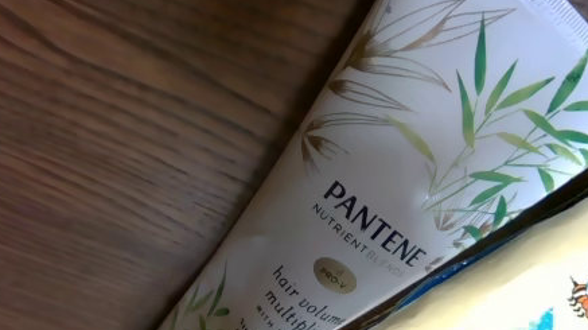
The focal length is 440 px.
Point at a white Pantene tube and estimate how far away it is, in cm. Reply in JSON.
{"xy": [479, 99], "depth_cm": 10.6}
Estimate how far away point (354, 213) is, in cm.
11.0
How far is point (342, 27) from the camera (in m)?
0.12
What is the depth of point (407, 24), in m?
0.10
